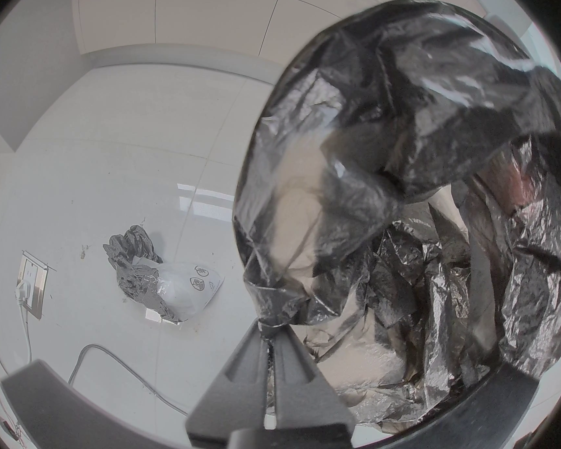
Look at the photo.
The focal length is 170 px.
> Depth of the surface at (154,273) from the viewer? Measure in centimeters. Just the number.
17.5
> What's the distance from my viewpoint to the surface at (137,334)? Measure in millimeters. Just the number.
185
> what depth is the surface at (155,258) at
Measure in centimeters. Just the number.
23.0
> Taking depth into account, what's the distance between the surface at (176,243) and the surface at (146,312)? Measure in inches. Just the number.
5.2
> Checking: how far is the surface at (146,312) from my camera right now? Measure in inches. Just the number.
8.1
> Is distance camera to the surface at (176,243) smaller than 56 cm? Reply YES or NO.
YES
